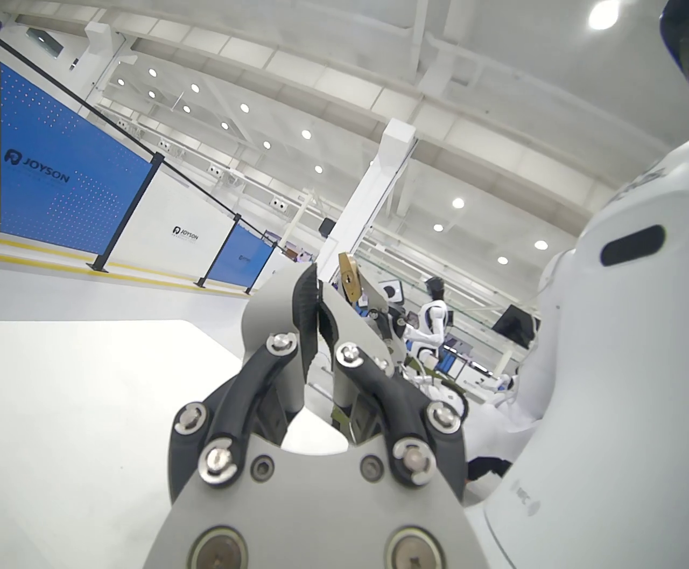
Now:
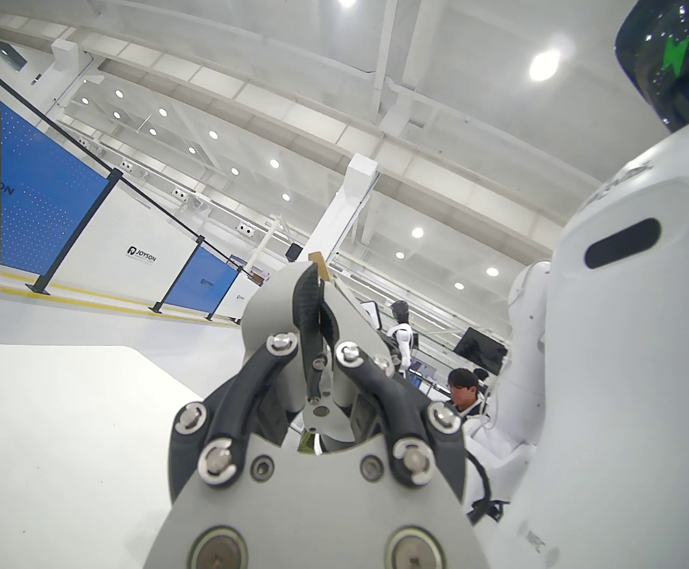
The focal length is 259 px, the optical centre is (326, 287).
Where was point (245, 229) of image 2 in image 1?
[279, 204]
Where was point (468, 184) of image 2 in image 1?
[516, 147]
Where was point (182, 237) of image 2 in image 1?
[220, 215]
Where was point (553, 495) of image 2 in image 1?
[543, 463]
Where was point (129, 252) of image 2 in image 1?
[174, 231]
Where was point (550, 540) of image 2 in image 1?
[535, 496]
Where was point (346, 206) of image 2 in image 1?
[381, 176]
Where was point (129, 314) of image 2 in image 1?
[177, 289]
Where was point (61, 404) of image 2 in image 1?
[139, 370]
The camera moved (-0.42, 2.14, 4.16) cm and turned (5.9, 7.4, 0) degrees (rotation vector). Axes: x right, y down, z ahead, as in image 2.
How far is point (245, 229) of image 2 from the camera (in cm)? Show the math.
Same point in image 1: (279, 204)
Lens distortion: small
Without the rotation = (279, 204) rotated by (-5.9, -7.4, 0) degrees = (245, 230)
Disparity in y = 230 - 229 = 1 px, too small to triangulate
Estimated depth ≈ 615.3 cm
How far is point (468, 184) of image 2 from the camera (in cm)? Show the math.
Same point in image 1: (516, 147)
Lens distortion: too large to triangulate
Estimated depth ≈ 355.3 cm
